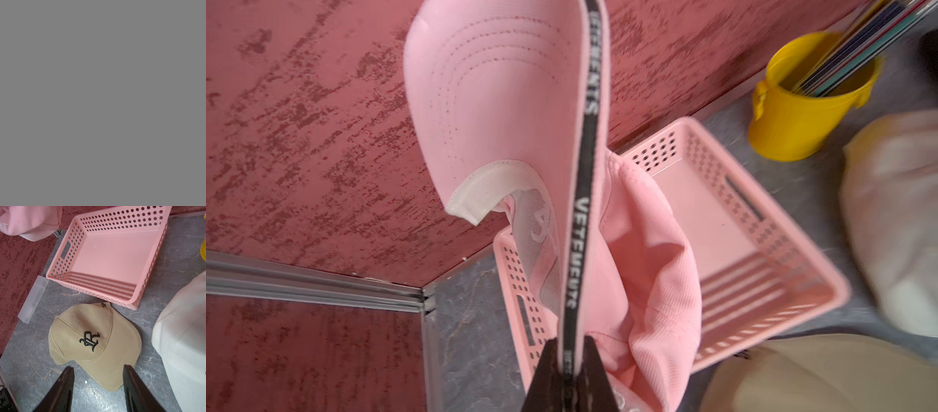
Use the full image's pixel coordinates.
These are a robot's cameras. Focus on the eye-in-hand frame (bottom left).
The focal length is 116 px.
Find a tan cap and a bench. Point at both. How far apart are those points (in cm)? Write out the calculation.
Tan cap: at (95, 330), depth ≈ 28.5 cm
Bench: at (34, 366), depth ≈ 43.1 cm
Offset across the image ≈ 27.6 cm
Depth offset = 43.1 − 28.5 = 14.6 cm
Distance = √(offset across the image² + depth offset²) = √(27.6² + 14.6²) = 31.2 cm
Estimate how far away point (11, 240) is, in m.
0.538
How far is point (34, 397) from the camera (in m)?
0.386
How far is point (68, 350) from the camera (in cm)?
29.0
